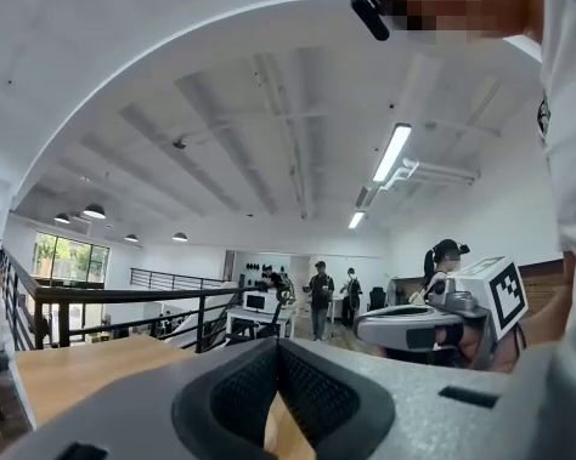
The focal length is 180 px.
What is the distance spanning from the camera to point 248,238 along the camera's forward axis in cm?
639.1

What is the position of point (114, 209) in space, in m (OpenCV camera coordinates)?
(-6.331, -0.940, 5.162)

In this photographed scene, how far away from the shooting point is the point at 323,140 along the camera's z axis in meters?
2.976

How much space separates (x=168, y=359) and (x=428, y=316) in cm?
105.1

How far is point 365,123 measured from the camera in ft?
8.090

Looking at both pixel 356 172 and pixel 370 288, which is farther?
pixel 370 288

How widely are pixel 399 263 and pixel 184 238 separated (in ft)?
22.585

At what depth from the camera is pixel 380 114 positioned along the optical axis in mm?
2259

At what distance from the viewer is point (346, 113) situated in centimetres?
237.6

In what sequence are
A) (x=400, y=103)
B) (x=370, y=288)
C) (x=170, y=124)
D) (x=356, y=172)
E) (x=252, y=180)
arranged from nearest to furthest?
1. (x=400, y=103)
2. (x=170, y=124)
3. (x=356, y=172)
4. (x=252, y=180)
5. (x=370, y=288)

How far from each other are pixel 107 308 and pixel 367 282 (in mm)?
10608

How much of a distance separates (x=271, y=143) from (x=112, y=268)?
25.284ft

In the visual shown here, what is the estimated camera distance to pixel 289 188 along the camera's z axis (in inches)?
196.88

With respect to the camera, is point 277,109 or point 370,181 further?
point 370,181

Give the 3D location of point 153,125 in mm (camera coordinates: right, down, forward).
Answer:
(-2464, -2050, 2751)

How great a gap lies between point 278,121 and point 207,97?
3.798ft

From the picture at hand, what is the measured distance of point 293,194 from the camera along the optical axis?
529.1 centimetres

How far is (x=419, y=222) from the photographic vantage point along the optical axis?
3.948m

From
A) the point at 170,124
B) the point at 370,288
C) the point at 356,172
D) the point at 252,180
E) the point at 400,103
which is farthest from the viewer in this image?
the point at 370,288

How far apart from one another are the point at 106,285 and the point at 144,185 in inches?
186.27

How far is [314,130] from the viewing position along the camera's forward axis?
109.85 inches

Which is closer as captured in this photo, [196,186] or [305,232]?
[196,186]

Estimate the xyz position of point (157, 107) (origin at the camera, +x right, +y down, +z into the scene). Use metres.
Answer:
(-2.121, -2.134, 2.385)
